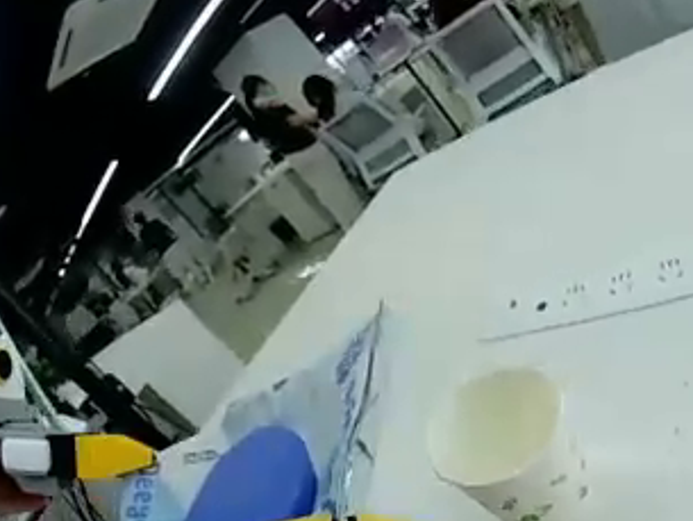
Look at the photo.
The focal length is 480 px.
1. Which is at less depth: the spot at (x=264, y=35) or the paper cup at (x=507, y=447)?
In the comparison between the spot at (x=264, y=35) and the paper cup at (x=507, y=447), the closer to the camera is the paper cup at (x=507, y=447).
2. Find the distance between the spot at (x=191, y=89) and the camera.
The camera sees the spot at (x=191, y=89) at a depth of 16.7 ft.
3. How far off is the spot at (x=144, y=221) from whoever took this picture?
The distance between the lens and the spot at (x=144, y=221) is 16.3 ft.
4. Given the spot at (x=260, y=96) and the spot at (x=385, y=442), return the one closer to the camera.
Comparing the spot at (x=260, y=96) and the spot at (x=385, y=442), the smaller distance from the camera belongs to the spot at (x=385, y=442).
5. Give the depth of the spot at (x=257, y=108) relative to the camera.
The depth of the spot at (x=257, y=108) is 11.8 ft.
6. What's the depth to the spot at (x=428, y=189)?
The range from the camera to the spot at (x=428, y=189) is 2.8 ft.
